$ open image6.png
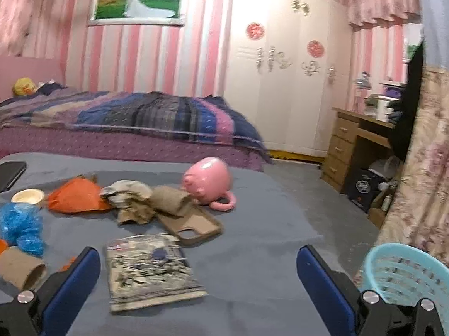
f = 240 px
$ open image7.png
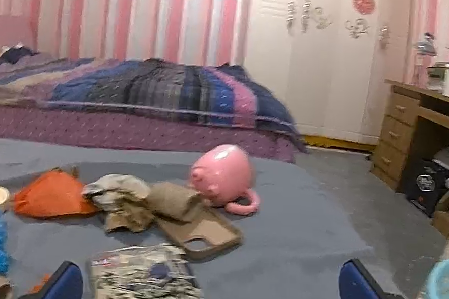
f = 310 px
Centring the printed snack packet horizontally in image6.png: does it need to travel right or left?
Right

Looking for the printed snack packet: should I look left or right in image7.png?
Left

